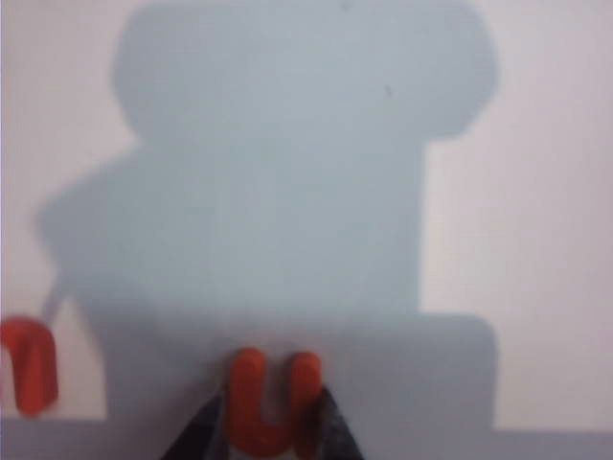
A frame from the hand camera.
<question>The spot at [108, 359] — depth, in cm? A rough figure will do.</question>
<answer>11</answer>
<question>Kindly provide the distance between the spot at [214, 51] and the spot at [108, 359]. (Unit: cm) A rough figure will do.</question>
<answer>8</answer>
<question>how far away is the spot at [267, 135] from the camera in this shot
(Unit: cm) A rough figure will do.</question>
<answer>10</answer>
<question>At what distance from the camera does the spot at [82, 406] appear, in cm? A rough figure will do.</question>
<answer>11</answer>
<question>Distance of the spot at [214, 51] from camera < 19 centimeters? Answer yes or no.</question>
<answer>Yes</answer>
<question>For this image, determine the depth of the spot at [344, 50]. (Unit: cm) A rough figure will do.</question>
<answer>9</answer>
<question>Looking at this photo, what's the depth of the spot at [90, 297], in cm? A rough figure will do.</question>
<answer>10</answer>
